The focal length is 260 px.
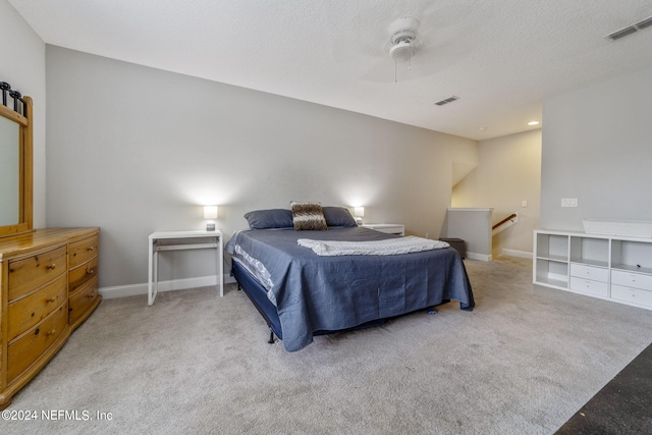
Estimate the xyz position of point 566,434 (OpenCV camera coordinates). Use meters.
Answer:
(0.37, 0.33, 0.40)

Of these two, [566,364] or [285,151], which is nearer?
[566,364]

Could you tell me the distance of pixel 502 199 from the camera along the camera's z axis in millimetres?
5457

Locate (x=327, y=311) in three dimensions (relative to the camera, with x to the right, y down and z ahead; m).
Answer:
(0.01, 0.61, 1.70)

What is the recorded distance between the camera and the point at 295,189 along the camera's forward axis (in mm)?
3746

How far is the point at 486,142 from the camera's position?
571cm

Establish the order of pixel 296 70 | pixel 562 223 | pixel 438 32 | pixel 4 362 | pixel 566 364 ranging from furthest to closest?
pixel 562 223
pixel 296 70
pixel 438 32
pixel 566 364
pixel 4 362

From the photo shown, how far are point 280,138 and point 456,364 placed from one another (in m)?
3.16

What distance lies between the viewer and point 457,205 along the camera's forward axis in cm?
634

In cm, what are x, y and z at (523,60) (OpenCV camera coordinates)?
(198, -158, 264)

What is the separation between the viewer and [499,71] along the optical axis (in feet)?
9.39

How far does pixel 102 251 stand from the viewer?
2738 millimetres

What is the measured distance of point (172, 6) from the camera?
198cm

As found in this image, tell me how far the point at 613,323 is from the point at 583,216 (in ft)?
5.16

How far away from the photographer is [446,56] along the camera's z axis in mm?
2574

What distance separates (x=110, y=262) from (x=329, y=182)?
2836 mm

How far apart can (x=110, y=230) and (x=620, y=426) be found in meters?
3.61

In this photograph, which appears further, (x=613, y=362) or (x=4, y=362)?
(x=613, y=362)

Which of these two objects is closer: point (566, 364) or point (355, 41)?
point (566, 364)

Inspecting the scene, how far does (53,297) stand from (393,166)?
14.7ft

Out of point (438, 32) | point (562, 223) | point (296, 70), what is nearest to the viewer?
point (438, 32)

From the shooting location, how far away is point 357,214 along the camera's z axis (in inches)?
168

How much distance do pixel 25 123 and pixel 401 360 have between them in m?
3.38
